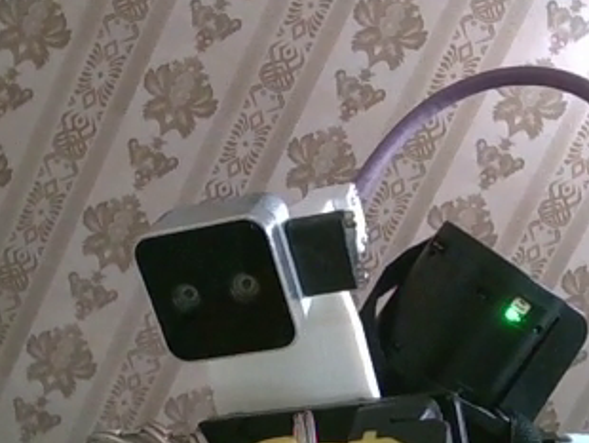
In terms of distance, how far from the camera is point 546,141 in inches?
26.22

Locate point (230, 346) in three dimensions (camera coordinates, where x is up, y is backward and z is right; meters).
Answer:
(-0.037, -0.217, -0.019)

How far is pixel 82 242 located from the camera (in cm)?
67.6

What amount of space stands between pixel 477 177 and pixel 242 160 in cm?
21.4

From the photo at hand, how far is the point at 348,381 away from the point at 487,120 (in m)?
0.49

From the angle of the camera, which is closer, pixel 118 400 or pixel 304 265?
pixel 304 265

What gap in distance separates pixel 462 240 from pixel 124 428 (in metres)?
0.51

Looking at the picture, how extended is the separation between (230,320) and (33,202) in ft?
1.66

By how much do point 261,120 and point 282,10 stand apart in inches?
3.84

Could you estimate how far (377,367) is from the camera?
0.28 m

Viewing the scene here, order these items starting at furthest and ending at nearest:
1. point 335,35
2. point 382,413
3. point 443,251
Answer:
point 335,35 > point 443,251 > point 382,413

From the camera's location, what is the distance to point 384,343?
28.5 cm

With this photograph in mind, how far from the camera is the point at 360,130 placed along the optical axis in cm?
66.2

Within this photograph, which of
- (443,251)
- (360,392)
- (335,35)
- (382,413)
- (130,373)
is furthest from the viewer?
(130,373)

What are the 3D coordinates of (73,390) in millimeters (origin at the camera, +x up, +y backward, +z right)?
(-159, -699, -209)

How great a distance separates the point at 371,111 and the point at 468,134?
0.09 metres

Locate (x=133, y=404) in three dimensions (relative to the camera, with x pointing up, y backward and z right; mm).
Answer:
(-172, -702, -152)

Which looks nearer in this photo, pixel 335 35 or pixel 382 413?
pixel 382 413

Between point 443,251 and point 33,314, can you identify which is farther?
point 33,314

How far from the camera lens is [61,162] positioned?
26.10 inches

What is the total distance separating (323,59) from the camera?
0.65m

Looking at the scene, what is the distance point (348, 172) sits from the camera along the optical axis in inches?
26.31

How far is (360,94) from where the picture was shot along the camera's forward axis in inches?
25.86
